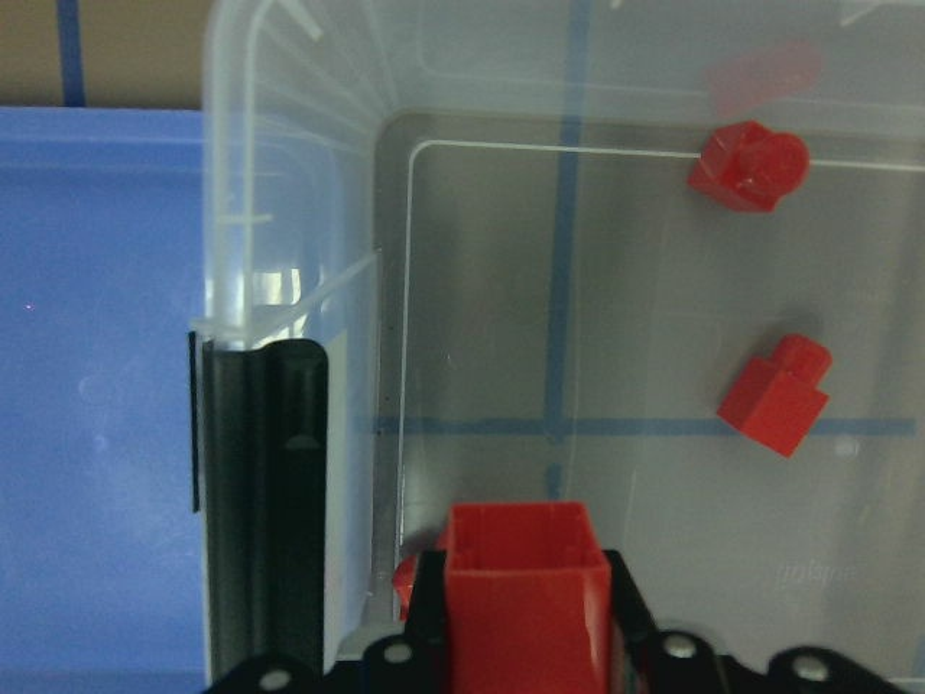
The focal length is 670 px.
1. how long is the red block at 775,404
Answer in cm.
approx. 5.6 centimetres
